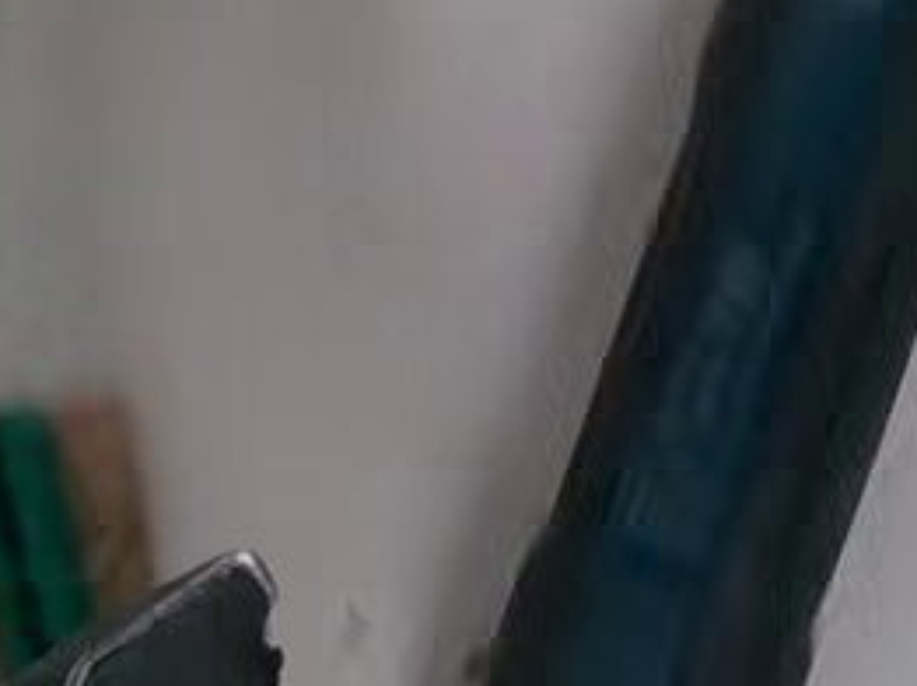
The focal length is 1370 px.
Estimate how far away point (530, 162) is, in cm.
17.1
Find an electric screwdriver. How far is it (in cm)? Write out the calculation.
Position in the image: (652, 649)
Endpoints: (606, 356), (874, 449)
Size in the image = √((874 - 606)² + (449 - 356)²) = 284 px
Real size ≈ 3.1 cm
Distance from the camera = focal length × real size / size in the image = 1370 × 3.1 / 284 = 15.0 cm
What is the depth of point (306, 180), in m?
0.17
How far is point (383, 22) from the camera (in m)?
0.17
